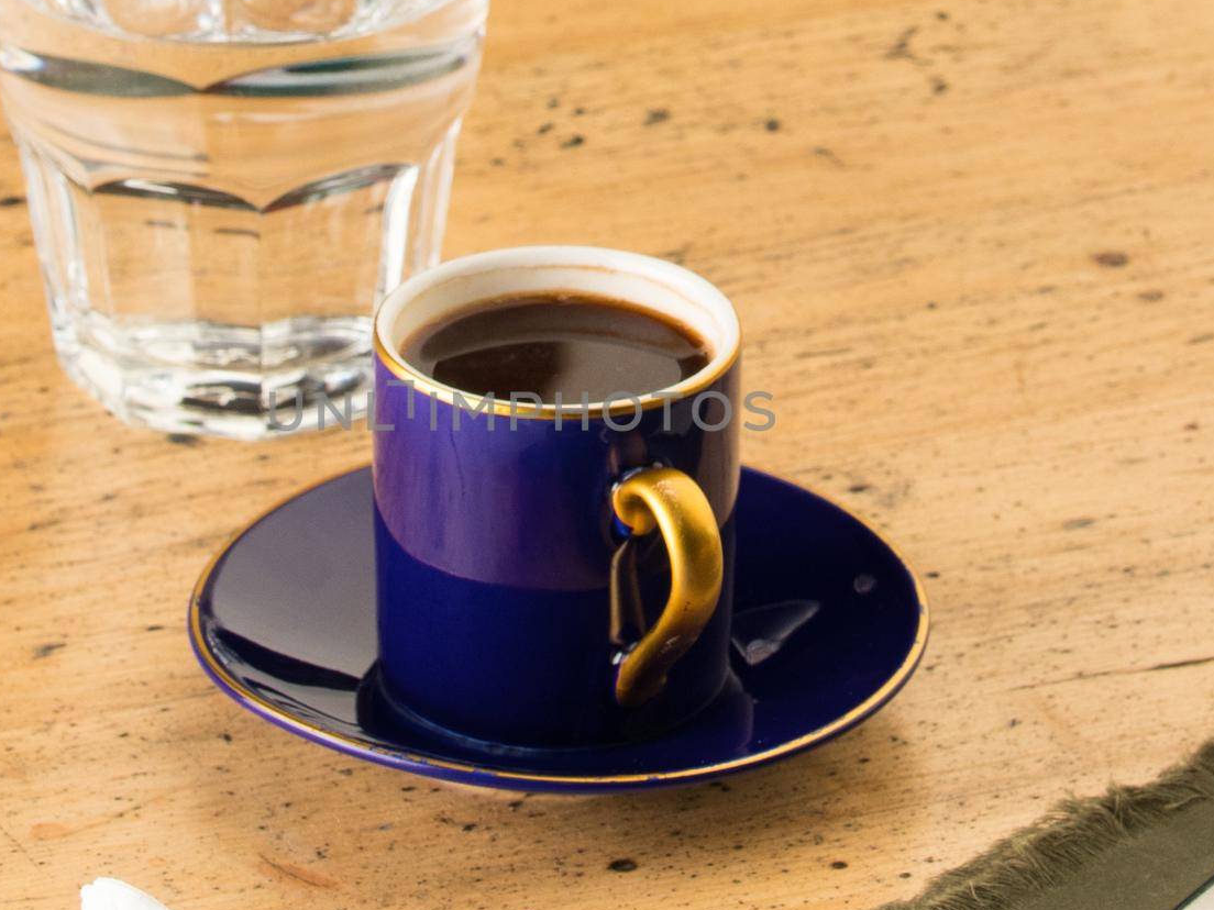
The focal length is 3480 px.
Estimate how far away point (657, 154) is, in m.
0.72
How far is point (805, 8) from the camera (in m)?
0.78
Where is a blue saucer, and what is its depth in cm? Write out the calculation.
Position in the image: (770, 705)
Edges: (189, 636), (923, 647)
Span in the image = sqrt((923 - 189)**2 + (647 - 636)**2) = 734 px
True span ~ 11.7 cm
Depth = focal length * true span / span in the image = 3480 * 11.7 / 734 = 55.5 cm
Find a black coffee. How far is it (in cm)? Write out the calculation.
Position in the image: (558, 350)
Edges: (406, 346), (708, 353)
Span in the image = sqrt((708 - 406)**2 + (353 - 346)**2) = 302 px
True span ~ 4.7 cm
Depth = focal length * true span / span in the image = 3480 * 4.7 / 302 = 54.2 cm
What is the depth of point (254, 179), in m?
0.61
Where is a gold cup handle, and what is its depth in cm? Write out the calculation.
Position in the image: (687, 572)
Edges: (649, 698), (675, 467)
Span in the image = sqrt((675 - 649)**2 + (698 - 467)**2) = 232 px
True span ~ 3.4 cm
Depth = focal length * true span / span in the image = 3480 * 3.4 / 232 = 51.0 cm
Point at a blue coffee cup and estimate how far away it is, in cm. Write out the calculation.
Position in the image: (555, 519)
Edges: (549, 744), (562, 247)
Span in the image = sqrt((562 - 549)**2 + (744 - 247)**2) = 497 px
True span ~ 7.4 cm
Depth = focal length * true span / span in the image = 3480 * 7.4 / 497 = 51.8 cm
